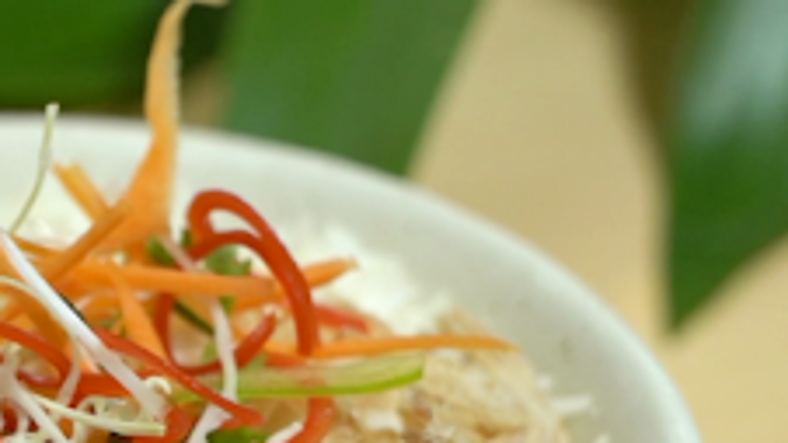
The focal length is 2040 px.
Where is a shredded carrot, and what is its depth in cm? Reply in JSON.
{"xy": [409, 343], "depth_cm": 25.4}
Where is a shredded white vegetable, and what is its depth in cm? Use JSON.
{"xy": [81, 333], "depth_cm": 23.3}
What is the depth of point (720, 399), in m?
0.34
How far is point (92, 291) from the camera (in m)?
0.25
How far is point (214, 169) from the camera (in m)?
0.32
